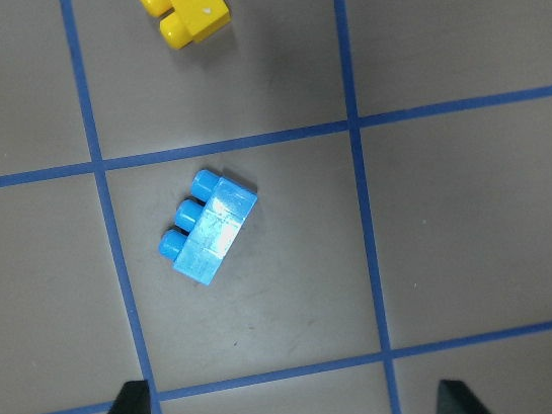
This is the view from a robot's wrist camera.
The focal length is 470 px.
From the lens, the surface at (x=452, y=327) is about 47.2 cm away.
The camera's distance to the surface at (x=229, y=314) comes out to 45.6 cm.
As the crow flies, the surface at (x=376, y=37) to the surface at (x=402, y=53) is 2.8 cm.
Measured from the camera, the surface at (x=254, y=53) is 42.5 cm away.
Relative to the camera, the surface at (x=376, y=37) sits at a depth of 42.9 cm.
